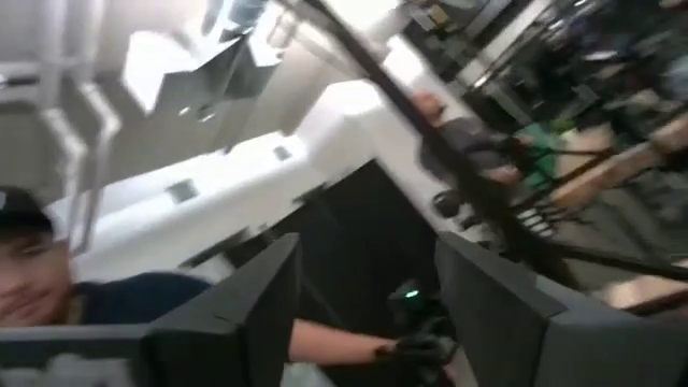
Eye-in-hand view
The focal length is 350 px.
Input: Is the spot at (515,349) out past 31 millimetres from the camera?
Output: yes
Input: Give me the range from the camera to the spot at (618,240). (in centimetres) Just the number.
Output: 145.2
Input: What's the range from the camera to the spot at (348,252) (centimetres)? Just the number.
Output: 285.8
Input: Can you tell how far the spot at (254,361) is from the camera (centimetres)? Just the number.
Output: 6.5
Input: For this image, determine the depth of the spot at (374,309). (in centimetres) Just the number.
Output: 269.7
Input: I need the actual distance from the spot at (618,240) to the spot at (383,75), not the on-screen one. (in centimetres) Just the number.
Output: 139.2
